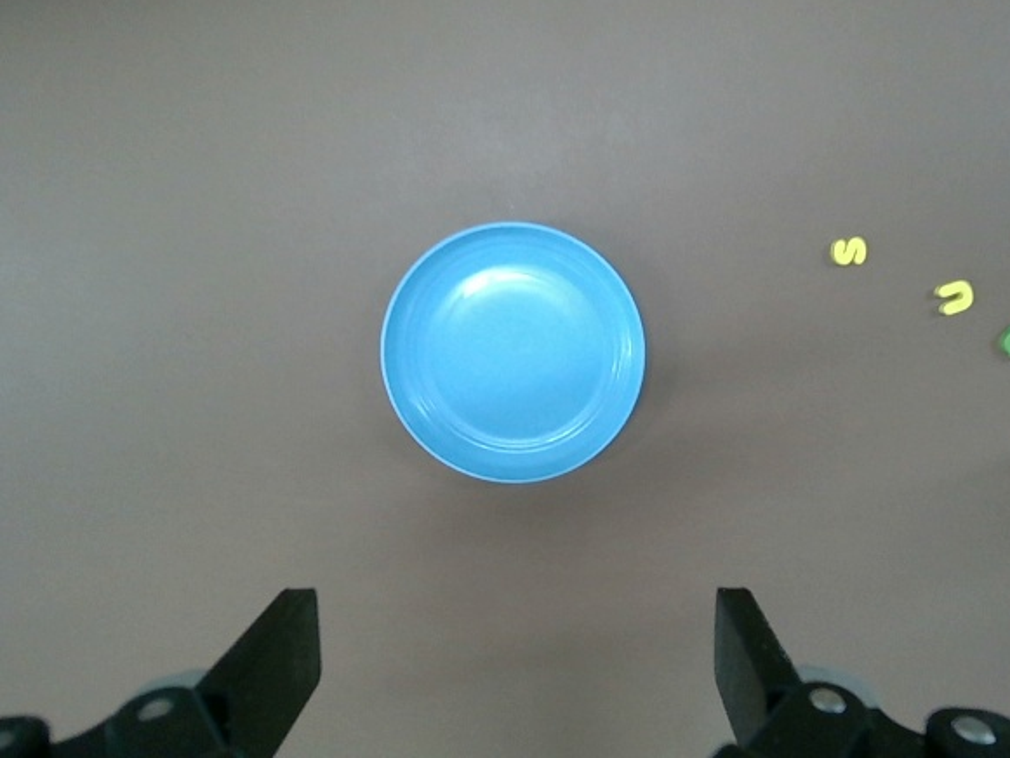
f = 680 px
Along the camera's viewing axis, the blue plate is 20.4 inches out.
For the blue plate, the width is 7.7 inches.
